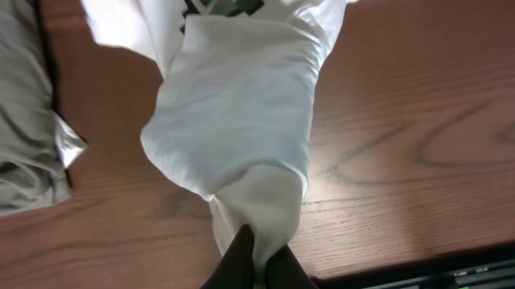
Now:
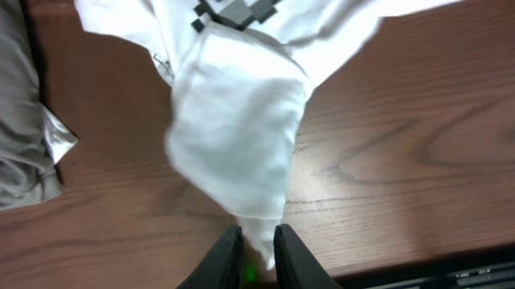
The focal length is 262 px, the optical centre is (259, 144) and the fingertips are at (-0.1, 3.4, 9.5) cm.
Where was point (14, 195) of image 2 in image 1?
[28, 198]
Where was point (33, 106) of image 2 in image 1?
[46, 113]
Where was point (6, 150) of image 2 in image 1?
[20, 154]
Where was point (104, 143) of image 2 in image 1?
[112, 148]
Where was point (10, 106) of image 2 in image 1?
[25, 113]
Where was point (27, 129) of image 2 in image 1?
[41, 135]
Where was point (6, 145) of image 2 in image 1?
[21, 150]
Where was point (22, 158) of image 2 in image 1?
[35, 162]
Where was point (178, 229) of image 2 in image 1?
[183, 230]
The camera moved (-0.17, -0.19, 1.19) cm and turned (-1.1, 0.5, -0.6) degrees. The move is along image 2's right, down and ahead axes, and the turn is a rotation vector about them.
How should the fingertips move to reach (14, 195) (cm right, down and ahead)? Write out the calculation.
Match in image 1: (28, 198)
Lens distortion: small
Corrected for the turn = (28, 198) rotated by (1.1, -0.5, 0.6) degrees = (24, 191)
Disparity in x = 24 - 14 = 10 px
Pixels from centre = 24 - 259 = -235 px
Depth = (focal length * move right - pixels from centre * move ahead) / disparity = (262 * (-0.17) - (-235) * 1.19) / 10 = (-44.54 - (-279.65)) / 10 = 235.11 / 10 = 23.5 cm
Right of the camera: about -22.2 cm
Down from the camera: about 4.6 cm
Offset = (right, down, depth) - fingertips = (-22.2, 4.6, 23.5) - (-0.1, 3.4, 9.5) = (-22.1, 1.2, 14.0) cm
Would closing now pinch that exact spot? no
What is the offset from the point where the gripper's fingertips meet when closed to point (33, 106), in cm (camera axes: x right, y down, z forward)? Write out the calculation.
Match in image 1: (46, 113)
Lens distortion: small
Corrected for the turn = (46, 113) rotated by (1.1, -0.5, 0.6) degrees = (42, 105)
Disparity in x = 42 - 33 = 9 px, too small to triangulate
Depth by eye: about 23.7 cm
Right of the camera: about -20.8 cm
Down from the camera: about -3.5 cm
Offset = (right, down, depth) - fingertips = (-20.8, -3.5, 23.7) - (-0.1, 3.4, 9.5) = (-20.7, -6.9, 14.2) cm
Would closing now pinch that exact spot? no
